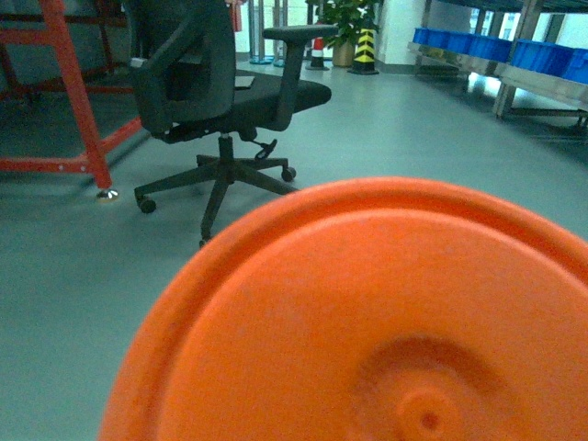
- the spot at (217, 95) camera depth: 94.8 centimetres
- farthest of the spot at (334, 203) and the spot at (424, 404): the spot at (334, 203)
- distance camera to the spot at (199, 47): 94.2 centimetres
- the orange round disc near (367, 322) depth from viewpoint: 8.9 centimetres
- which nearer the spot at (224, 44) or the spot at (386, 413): the spot at (386, 413)
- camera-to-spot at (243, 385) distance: 8.5 centimetres
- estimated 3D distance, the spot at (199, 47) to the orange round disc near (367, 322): 101.9 centimetres
